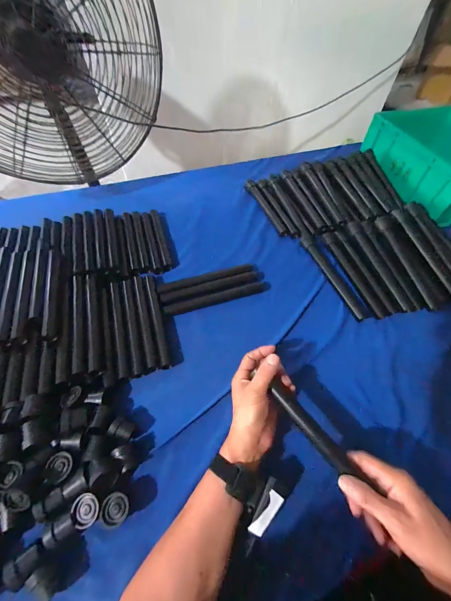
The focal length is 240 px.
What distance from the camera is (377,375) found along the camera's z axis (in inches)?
17.56

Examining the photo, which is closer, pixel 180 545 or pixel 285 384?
pixel 180 545

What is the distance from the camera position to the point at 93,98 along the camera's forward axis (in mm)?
615

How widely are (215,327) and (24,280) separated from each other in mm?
409

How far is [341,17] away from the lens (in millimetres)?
771

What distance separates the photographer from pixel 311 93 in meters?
0.941

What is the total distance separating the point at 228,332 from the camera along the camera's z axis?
1.662ft

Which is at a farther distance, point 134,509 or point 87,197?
point 87,197

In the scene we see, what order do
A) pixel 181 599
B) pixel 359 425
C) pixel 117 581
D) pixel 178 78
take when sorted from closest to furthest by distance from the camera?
pixel 181 599, pixel 117 581, pixel 359 425, pixel 178 78

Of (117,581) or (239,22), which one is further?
(239,22)

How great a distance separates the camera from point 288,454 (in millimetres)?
366

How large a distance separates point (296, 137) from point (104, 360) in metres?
1.252

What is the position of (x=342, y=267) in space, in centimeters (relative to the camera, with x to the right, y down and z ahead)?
(28.7, -8.2, 58.3)

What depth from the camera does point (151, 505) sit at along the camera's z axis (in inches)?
13.15

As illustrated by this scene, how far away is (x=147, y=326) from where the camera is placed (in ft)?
1.589

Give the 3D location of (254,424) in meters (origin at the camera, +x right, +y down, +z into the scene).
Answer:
(0.039, 0.168, 0.324)

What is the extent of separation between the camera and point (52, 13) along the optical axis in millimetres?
479

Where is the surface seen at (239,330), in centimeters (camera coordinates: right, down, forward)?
(3.0, 6.3, 51.1)

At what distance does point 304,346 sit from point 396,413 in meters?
0.179

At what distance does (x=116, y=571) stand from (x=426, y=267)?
75.6 cm

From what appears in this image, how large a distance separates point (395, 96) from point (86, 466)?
2.171 metres

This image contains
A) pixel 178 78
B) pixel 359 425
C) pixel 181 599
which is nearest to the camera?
pixel 181 599

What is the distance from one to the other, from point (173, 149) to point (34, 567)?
1.195 m
